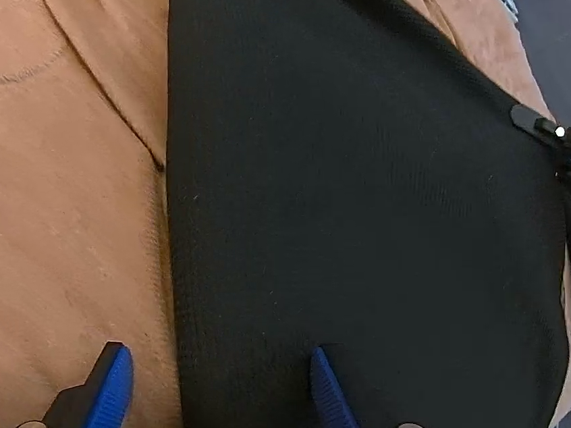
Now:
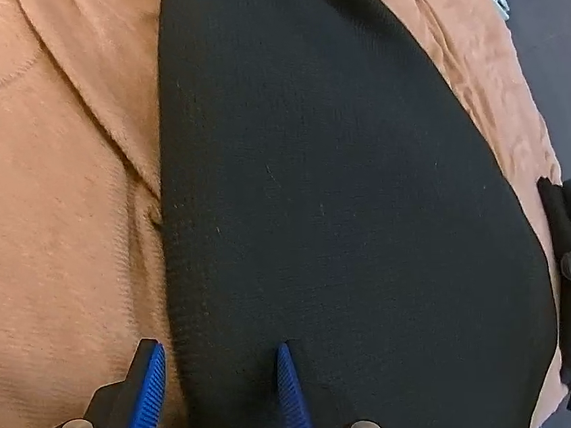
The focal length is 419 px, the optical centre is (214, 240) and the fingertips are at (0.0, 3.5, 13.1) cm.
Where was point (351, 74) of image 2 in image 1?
[365, 68]
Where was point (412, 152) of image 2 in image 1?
[425, 142]
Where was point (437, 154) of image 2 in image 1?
[449, 146]
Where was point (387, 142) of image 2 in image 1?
[401, 133]
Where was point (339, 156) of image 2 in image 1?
[353, 144]
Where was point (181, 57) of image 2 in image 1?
[191, 49]
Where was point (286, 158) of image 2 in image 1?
[302, 145]
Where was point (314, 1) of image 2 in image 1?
[328, 0]
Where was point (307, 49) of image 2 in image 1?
[322, 44]
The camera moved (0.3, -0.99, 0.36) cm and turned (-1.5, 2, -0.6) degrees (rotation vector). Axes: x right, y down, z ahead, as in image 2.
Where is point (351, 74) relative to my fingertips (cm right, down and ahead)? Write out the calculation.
In image 1: (365, 68)
Lens distortion: too large to triangulate
Depth ≈ 18.1 cm
Right of the camera ≈ 6.5 cm
Down from the camera ≈ -7.9 cm
From the fingertips = (right, down, depth) - fingertips = (6.5, -7.9, 18.1) - (0.0, 3.5, 13.1) = (6.5, -11.4, 5.0) cm
Would closing now pinch that exact spot? no
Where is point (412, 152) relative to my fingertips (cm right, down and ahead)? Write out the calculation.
In image 1: (425, 142)
Lens distortion: too large to triangulate
Depth ≈ 19.3 cm
Right of the camera ≈ 10.1 cm
Down from the camera ≈ -4.5 cm
From the fingertips = (right, down, depth) - fingertips = (10.1, -4.5, 19.3) - (0.0, 3.5, 13.1) = (10.1, -8.0, 6.2) cm
Would closing now pinch that exact spot? no
